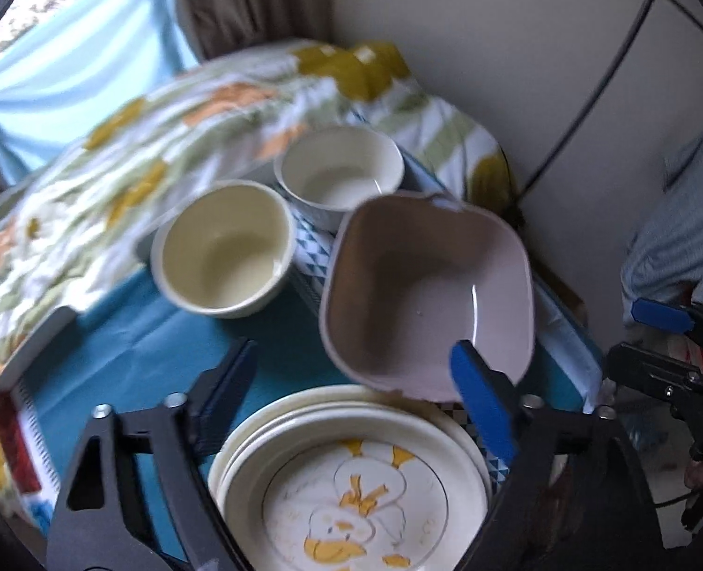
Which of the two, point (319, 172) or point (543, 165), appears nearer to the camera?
point (319, 172)

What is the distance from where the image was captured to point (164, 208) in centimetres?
47.2

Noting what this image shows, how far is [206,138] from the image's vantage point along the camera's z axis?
52.0 centimetres

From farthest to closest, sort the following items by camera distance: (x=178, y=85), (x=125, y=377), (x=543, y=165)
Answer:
(x=178, y=85)
(x=543, y=165)
(x=125, y=377)

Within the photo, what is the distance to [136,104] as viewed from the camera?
63.4 centimetres

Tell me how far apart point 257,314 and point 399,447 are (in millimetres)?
162

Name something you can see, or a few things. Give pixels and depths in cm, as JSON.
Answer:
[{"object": "white bowl", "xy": [339, 172], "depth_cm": 29.8}, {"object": "worktop", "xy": [121, 336], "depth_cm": 22.4}, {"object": "cream bowl", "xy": [224, 256], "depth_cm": 25.2}, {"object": "larger pinkish-grey squared bowl", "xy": [425, 289], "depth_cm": 26.0}]

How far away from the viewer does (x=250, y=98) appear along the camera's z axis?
66.8 cm

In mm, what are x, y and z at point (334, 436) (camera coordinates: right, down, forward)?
(-12, 106, 182)

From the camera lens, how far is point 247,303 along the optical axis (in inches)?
7.41

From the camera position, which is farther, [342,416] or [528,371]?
[528,371]

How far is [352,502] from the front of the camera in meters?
0.17

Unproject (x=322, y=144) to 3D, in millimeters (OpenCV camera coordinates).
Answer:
(-31, -148, 279)

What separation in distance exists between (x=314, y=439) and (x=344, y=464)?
0.102 ft

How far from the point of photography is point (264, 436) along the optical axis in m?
0.16

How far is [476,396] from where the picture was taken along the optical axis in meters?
0.09

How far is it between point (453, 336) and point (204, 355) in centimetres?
22.2

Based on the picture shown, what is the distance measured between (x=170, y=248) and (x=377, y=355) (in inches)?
7.71
